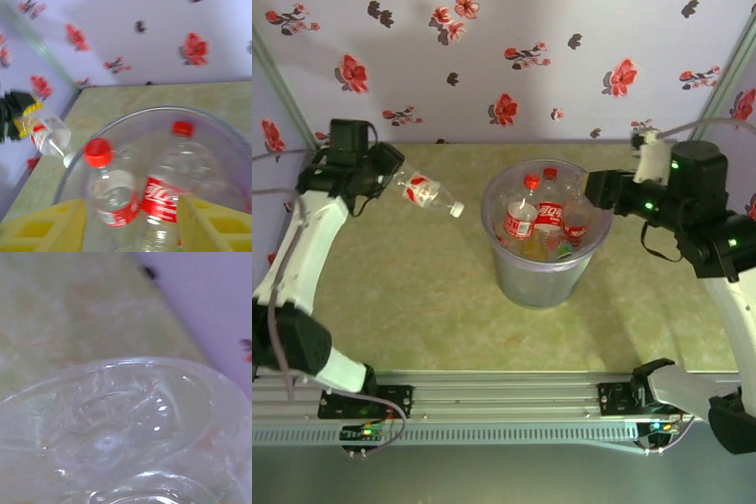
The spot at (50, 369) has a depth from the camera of 37.2 cm.
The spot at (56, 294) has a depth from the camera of 38.8 cm.
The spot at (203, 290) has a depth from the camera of 47.2 cm.
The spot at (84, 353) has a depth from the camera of 40.3 cm.
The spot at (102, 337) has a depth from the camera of 42.2 cm.
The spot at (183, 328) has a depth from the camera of 52.0 cm.
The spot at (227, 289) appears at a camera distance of 45.2 cm.
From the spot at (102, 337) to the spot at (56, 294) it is 7.7 cm.
